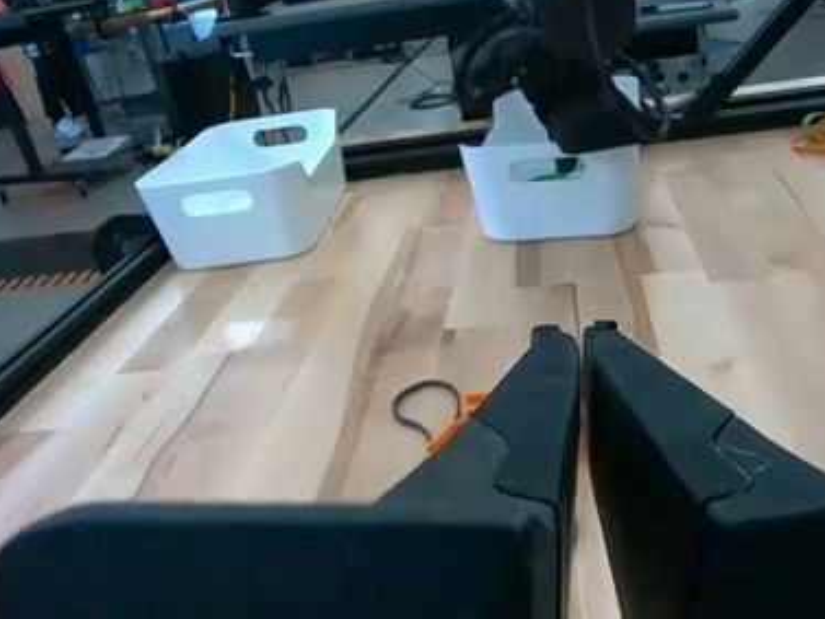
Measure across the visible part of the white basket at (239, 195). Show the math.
True span ≈ 18.3 cm
Opposite edges: (147, 205), (345, 177)
Apparent span = √((345 - 147)² + (205 - 177)²) = 200 px
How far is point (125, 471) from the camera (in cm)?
37.3
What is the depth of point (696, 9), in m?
1.073
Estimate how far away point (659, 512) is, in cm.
6.8
